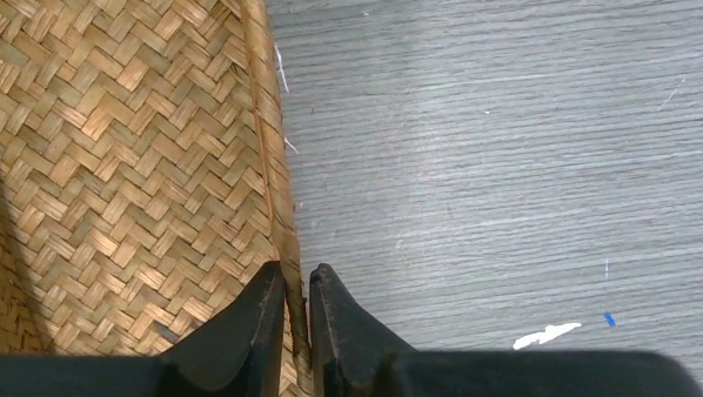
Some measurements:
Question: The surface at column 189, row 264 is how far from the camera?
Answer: 7.2 in

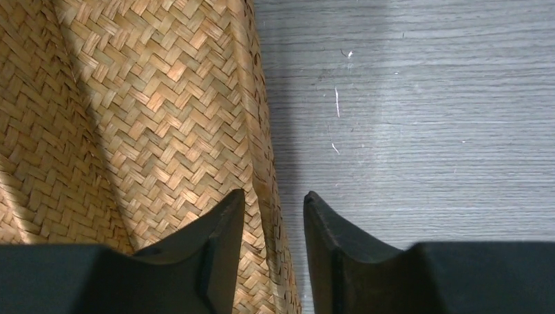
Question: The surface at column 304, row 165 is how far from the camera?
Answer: 6.9 in

